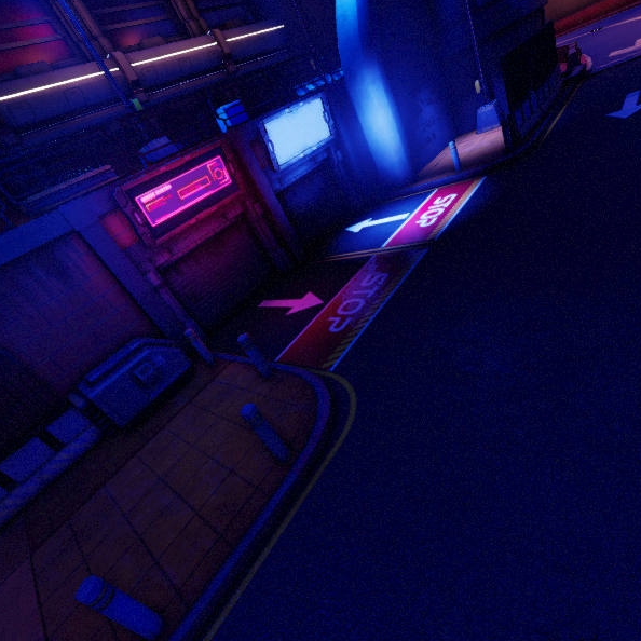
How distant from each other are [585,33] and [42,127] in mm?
41750

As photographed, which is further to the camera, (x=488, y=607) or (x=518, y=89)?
(x=518, y=89)

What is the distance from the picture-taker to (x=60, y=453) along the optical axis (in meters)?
7.73

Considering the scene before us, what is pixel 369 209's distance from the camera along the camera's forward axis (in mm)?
14850

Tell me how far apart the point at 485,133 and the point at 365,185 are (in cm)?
624

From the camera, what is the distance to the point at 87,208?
8215 mm

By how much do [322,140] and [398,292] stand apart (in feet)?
27.8

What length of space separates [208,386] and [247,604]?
4755mm

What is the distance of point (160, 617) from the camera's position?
386 cm

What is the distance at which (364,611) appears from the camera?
3281 millimetres

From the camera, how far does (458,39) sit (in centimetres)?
1539

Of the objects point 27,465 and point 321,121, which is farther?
point 321,121

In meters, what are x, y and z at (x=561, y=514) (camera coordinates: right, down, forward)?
(2.26, 1.81, 3.19)

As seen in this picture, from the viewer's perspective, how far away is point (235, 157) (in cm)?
1122

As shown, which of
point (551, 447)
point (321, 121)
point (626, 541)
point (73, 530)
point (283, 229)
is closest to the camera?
point (626, 541)

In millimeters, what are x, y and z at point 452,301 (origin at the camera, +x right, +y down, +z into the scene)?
(2583, -371, 6696)

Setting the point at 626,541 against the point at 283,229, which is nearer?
the point at 626,541

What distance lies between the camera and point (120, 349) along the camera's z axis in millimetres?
8339

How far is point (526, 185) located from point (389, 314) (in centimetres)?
608

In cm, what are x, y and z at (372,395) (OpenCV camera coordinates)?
(86, 121, 559)

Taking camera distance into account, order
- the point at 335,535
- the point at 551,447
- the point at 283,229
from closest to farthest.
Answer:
the point at 551,447 → the point at 335,535 → the point at 283,229

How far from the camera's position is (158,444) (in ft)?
22.8

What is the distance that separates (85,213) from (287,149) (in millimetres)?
6872
